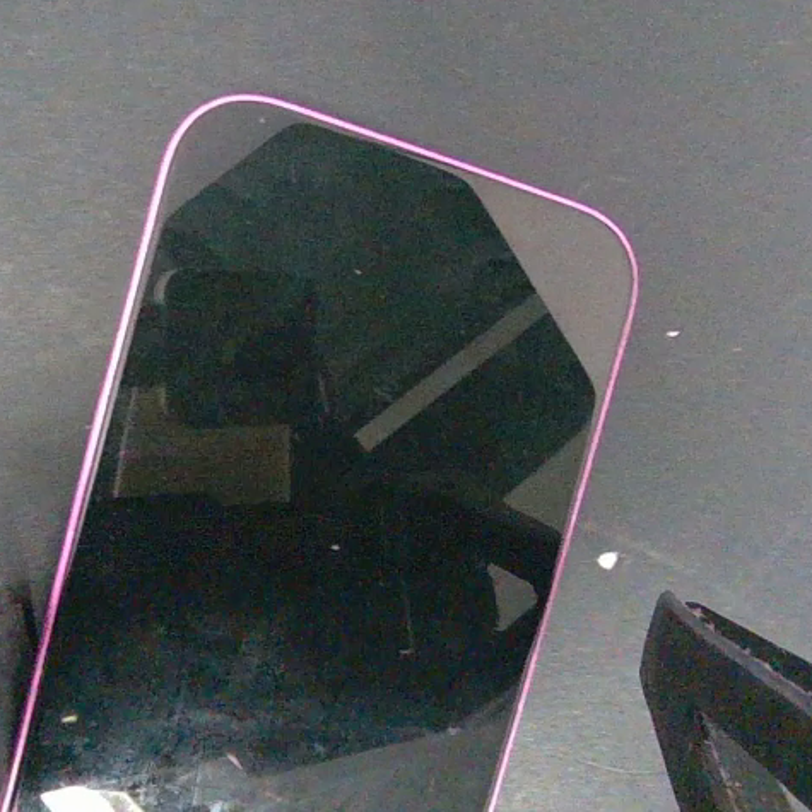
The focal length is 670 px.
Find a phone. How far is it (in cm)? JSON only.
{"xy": [371, 337], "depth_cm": 10.0}
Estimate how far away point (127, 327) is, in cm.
9.4
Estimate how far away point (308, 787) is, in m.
0.104
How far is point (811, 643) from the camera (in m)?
0.123
